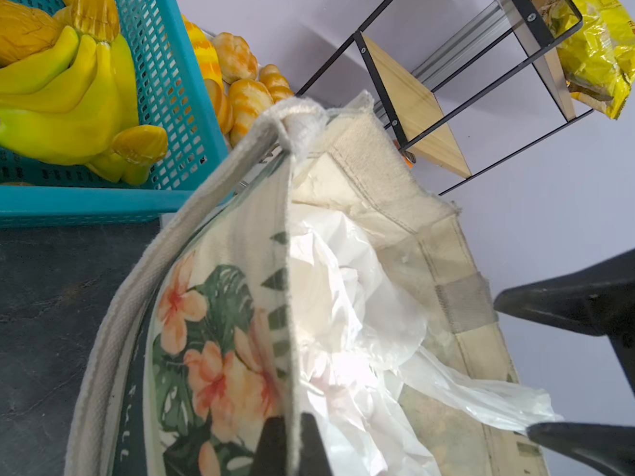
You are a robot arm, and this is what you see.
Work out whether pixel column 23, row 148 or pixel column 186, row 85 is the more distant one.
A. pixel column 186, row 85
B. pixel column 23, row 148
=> A. pixel column 186, row 85
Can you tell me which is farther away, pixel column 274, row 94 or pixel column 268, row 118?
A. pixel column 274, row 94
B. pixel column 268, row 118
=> A. pixel column 274, row 94
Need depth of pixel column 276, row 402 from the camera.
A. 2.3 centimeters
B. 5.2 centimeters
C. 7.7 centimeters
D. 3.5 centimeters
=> C. 7.7 centimeters
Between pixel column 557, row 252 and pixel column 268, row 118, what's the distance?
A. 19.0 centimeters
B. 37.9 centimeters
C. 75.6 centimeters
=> C. 75.6 centimeters
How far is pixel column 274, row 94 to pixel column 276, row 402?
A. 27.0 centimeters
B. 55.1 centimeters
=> B. 55.1 centimeters
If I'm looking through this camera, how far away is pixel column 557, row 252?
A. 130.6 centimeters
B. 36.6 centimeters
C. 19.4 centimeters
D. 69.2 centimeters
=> D. 69.2 centimeters
